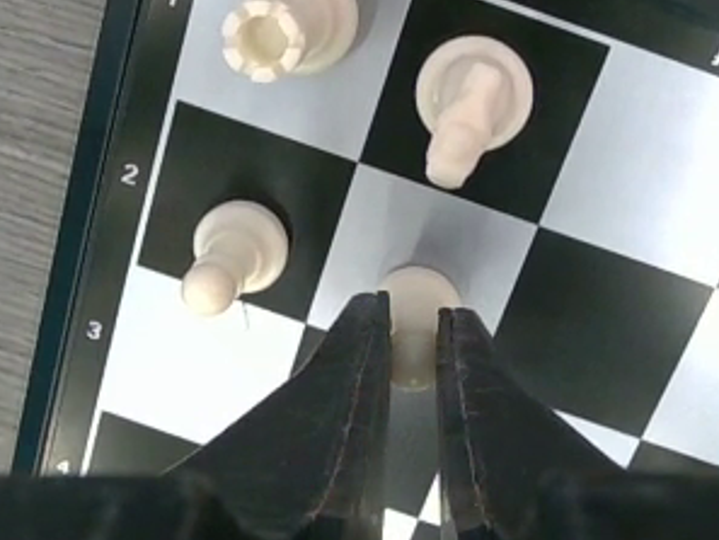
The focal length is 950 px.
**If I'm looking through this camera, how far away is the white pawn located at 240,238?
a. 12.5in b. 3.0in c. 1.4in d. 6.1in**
d

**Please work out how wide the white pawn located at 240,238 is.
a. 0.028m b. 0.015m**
b

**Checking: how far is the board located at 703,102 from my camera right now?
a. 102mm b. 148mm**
b

